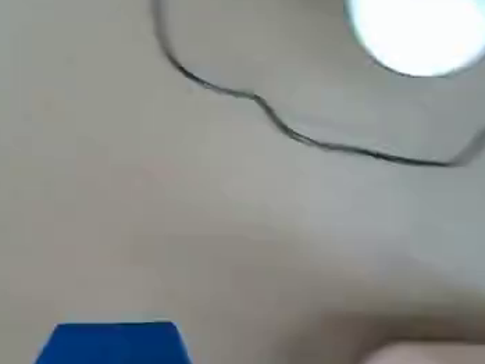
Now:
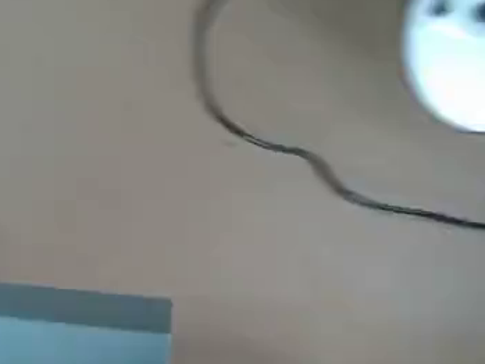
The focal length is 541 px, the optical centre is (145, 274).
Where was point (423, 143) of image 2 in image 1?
[362, 87]
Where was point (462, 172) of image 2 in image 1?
[397, 113]
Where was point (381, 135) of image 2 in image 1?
[324, 80]
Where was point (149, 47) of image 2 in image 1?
[113, 2]
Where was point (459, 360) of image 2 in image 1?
[391, 281]
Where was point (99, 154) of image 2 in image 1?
[70, 100]
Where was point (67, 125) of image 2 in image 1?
[41, 75]
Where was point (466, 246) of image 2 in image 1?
[400, 180]
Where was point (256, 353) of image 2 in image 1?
[211, 274]
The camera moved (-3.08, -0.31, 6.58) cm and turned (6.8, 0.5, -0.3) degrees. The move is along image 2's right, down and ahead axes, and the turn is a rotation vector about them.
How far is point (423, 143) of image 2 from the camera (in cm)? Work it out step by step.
Same point in image 1: (362, 87)
Lens distortion: small
Corrected for the turn = (362, 87) rotated by (-6.8, -0.5, 0.3) degrees = (350, 158)
Disparity in x = 350 - 423 = -73 px
Pixels from centre = 350 - 145 = 205 px
Depth = (focal length × move right - pixels from centre × move ahead) / disparity = (541 × (-3.08) - 205 × 6.58) / (-73) = (-1666.28 - 1348.9) / (-73) = -3015.18 / (-73) = 41.3 cm
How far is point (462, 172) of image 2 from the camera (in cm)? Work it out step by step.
Same point in image 1: (397, 113)
Lens distortion: small
Corrected for the turn = (397, 113) rotated by (-6.8, -0.5, 0.3) degrees = (385, 183)
Disparity in x = 385 - 462 = -77 px
Pixels from centre = 385 - 145 = 240 px
Depth = (focal length × move right - pixels from centre × move ahead) / disparity = (541 × (-3.08) - 240 × 6.58) / (-77) = (-1666.28 - 1579.2) / (-77) = -3245.48 / (-77) = 42.1 cm
